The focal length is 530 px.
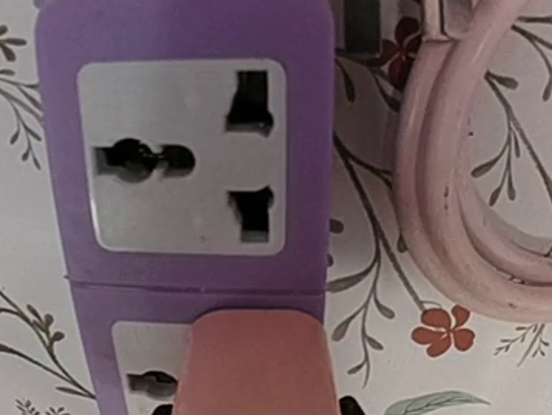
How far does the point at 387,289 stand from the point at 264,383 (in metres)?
0.06

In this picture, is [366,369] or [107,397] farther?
[366,369]

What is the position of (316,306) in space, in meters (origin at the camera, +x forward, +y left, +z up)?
(0.096, -0.008, -0.018)

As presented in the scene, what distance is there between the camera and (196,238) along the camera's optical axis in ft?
0.30

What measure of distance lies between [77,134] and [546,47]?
99mm

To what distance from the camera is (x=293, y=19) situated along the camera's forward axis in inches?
2.96

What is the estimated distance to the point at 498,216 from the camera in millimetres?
121

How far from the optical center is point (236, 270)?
0.09 m

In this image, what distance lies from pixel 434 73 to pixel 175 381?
8.0 cm

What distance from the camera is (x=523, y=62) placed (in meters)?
0.10

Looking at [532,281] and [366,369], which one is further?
[366,369]

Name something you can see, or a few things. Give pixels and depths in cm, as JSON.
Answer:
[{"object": "salmon-pink plug", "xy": [256, 411], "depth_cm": 7.1}, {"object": "purple power strip", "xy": [184, 33], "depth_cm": 7.6}]

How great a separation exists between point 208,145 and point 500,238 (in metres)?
0.08

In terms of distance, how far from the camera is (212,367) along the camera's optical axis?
8.0 cm

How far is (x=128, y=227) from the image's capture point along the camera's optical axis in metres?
0.09

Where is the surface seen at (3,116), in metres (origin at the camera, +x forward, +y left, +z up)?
(0.113, 0.065, 0.021)

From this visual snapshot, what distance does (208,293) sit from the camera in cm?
9.5

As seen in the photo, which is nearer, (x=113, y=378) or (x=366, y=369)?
(x=113, y=378)
